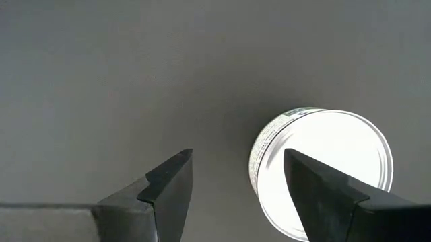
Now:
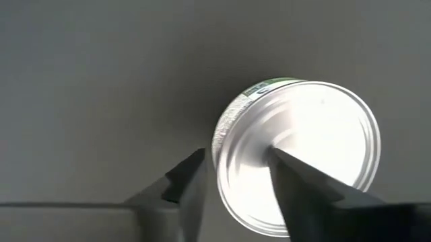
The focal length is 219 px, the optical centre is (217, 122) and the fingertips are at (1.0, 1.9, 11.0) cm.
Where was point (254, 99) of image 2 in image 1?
[295, 117]
